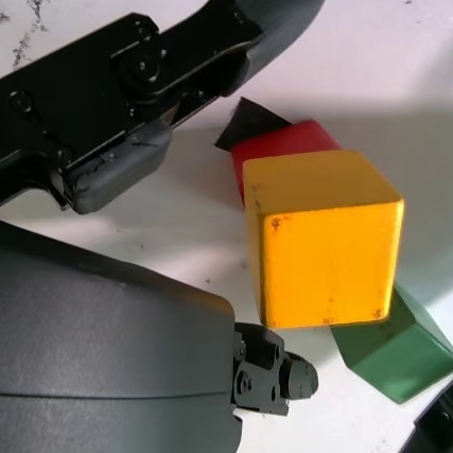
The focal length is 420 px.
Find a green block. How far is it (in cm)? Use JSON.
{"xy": [401, 354], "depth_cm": 22.1}
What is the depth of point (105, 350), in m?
0.068
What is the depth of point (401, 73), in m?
0.201
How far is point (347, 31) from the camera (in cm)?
19.3
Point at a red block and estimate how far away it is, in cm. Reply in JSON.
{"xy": [305, 137], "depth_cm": 19.2}
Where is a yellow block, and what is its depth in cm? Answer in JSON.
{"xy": [324, 213], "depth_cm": 12.7}
